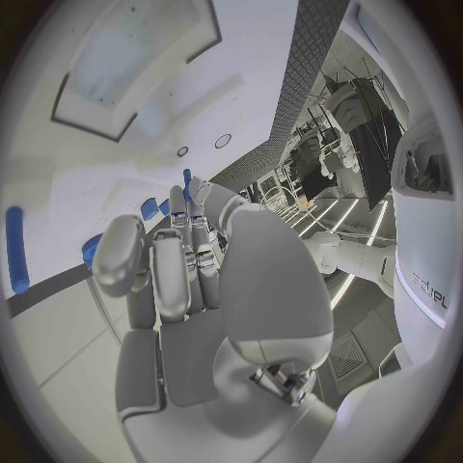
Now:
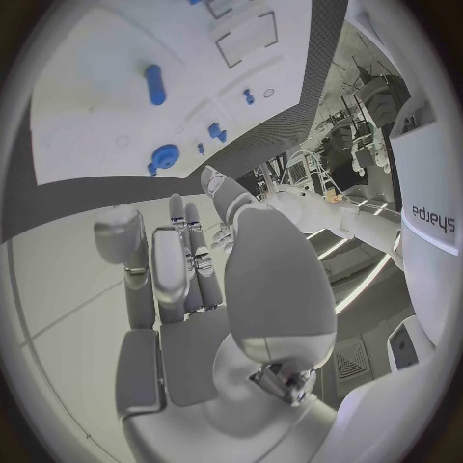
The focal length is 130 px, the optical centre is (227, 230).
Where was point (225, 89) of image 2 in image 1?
[162, 168]
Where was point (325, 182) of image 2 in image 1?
[296, 191]
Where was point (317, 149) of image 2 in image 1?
[286, 160]
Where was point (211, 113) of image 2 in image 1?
[154, 193]
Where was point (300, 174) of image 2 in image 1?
[271, 188]
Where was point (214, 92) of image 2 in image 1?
[148, 176]
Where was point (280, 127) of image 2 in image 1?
[246, 170]
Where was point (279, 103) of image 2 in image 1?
[242, 153]
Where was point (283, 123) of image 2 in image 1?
[249, 166]
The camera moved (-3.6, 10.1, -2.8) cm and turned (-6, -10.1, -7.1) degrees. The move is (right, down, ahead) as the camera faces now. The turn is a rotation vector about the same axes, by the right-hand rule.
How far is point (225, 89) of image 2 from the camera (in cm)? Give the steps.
Same point in image 1: (162, 168)
Lens distortion: too large to triangulate
Estimated depth ≈ 15.6 cm
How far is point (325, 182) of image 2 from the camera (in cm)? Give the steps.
Same point in image 1: (296, 191)
Lens distortion: too large to triangulate
Estimated depth ≈ 242.6 cm
